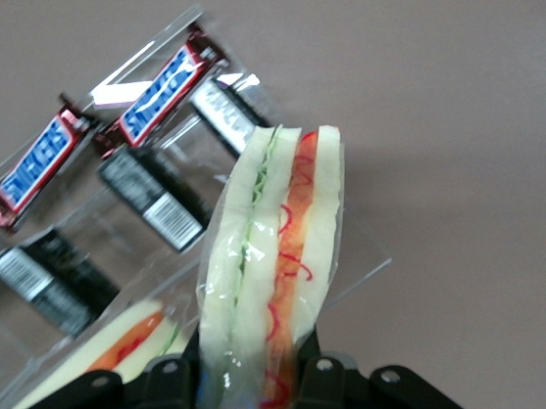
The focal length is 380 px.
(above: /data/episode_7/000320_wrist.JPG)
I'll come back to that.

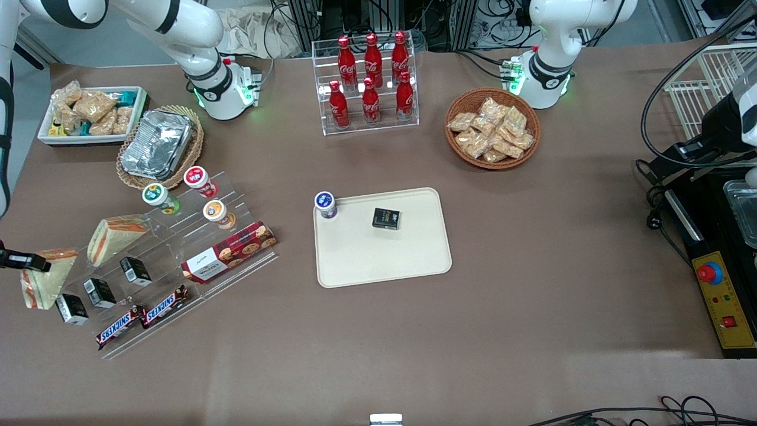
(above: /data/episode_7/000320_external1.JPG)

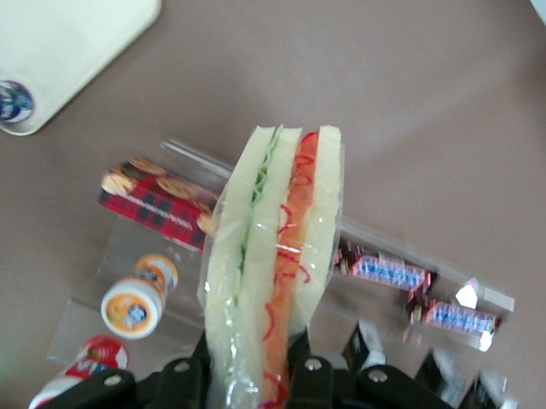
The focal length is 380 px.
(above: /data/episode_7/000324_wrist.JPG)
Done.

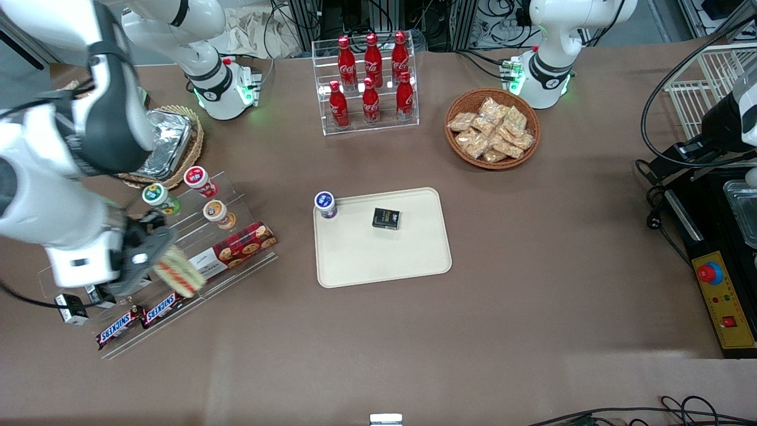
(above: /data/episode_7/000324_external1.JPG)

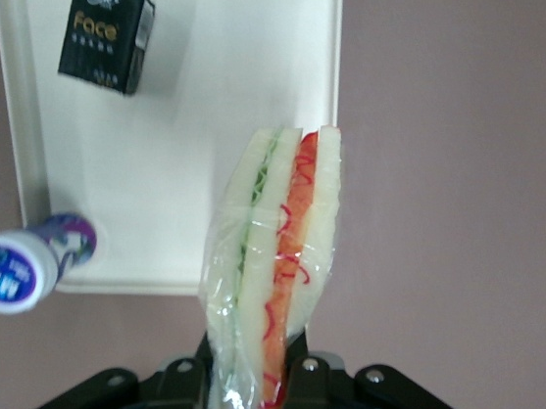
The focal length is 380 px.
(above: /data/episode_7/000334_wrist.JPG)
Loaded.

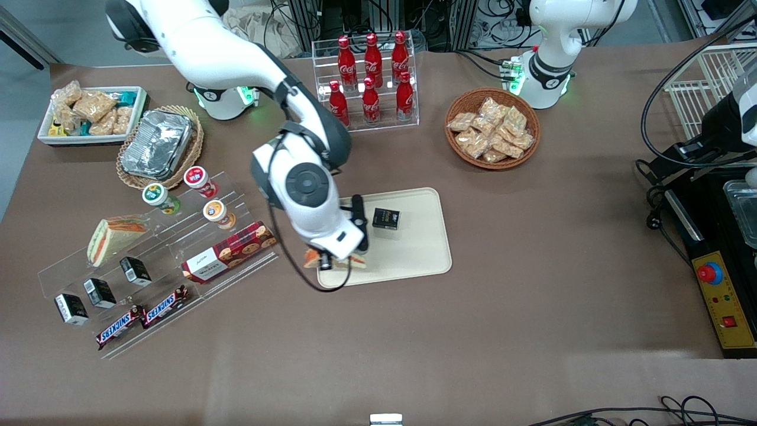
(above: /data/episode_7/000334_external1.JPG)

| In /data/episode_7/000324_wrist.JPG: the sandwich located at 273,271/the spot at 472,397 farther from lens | the spot at 472,397 |
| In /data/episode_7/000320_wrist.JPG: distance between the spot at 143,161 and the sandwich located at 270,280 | 6 inches |
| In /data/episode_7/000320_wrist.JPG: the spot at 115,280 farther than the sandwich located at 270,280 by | 10 inches |
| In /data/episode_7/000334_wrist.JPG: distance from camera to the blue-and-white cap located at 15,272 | 10 inches |
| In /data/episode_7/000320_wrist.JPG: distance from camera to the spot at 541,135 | 15 inches |
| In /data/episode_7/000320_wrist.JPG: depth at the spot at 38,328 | 16 inches |
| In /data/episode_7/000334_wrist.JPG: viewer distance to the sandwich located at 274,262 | 5 inches |
